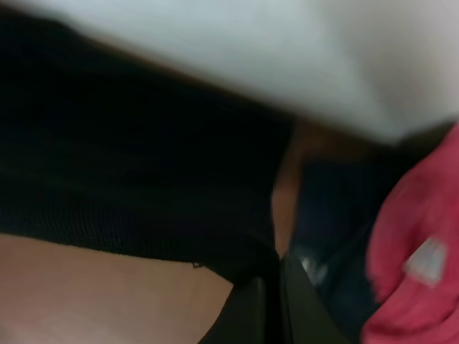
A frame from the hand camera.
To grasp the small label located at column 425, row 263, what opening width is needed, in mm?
~27 mm
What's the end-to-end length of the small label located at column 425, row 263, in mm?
~41 mm
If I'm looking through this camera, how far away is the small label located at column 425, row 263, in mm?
~294 mm
